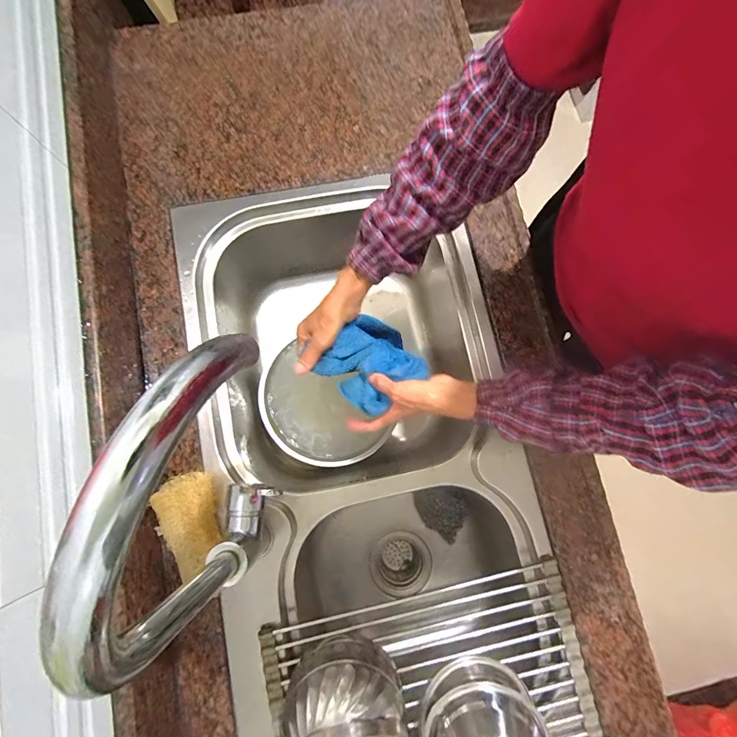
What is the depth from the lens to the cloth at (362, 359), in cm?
48.6
